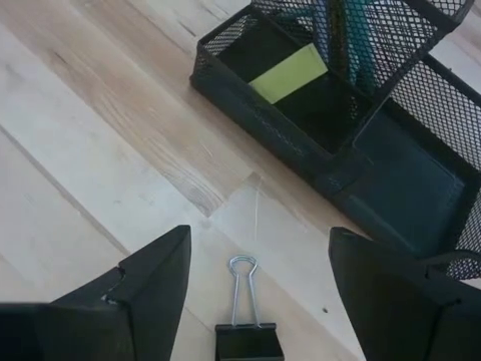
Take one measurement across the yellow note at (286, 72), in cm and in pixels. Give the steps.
Real size ≈ 2.0 cm
Edge pixels: (280, 62), (296, 89)
Apparent size = √((296 − 280)² + (89 − 62)²) = 31 px
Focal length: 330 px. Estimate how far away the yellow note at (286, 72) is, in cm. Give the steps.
Distance from the camera = focal length × real size / apparent size = 330 × 2.0 / 31 = 21.3 cm
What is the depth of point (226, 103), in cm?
21.2
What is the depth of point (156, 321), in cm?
7.2
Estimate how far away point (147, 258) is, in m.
0.079
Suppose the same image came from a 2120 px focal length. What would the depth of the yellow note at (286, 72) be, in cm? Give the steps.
Distance from the camera = focal length × real size / apparent size = 2120 × 2.0 / 31 = 136.8 cm
